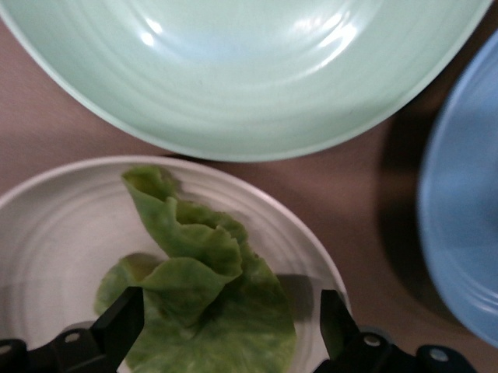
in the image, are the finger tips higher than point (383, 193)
no
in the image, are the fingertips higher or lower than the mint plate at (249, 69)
lower
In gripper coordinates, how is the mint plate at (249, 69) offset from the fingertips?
9mm to the right, 118mm up and 19mm back
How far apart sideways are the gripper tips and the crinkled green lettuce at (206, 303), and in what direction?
11mm to the left
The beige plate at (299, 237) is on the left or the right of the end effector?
right
